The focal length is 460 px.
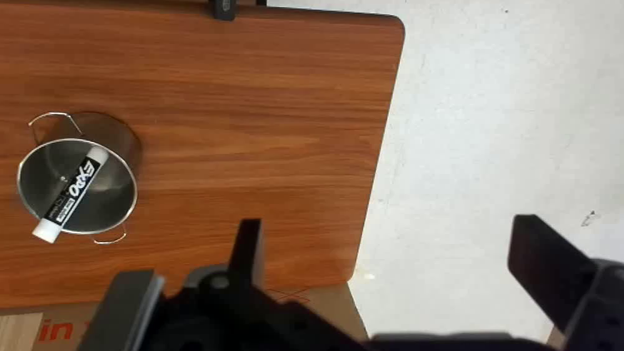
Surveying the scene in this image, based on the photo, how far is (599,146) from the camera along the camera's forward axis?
59.37 inches

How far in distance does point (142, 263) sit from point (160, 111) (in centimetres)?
19.5

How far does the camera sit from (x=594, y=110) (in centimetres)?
142.5

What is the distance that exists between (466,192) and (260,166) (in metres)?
1.151

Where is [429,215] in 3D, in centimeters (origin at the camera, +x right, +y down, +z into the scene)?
(38.7, 13.3, 151.6)

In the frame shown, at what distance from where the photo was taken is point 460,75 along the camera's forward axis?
4.152ft

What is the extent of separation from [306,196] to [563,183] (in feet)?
4.423

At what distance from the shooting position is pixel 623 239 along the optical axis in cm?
179.0

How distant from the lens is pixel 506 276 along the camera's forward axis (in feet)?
5.772

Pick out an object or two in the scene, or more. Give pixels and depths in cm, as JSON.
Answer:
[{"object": "table", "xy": [260, 160], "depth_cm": 48.2}, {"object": "Expo marker", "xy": [75, 189], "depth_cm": 39.3}]

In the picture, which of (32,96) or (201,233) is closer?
(32,96)

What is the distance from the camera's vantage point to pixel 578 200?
1.618m

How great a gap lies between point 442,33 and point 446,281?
93.7 cm

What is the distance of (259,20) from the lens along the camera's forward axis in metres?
0.401

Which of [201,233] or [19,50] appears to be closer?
[19,50]

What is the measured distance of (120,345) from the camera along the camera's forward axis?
90 mm

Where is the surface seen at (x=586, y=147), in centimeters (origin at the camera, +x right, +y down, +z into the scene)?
(89.3, -9.1, 149.6)

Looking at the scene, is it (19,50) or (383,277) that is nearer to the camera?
(19,50)
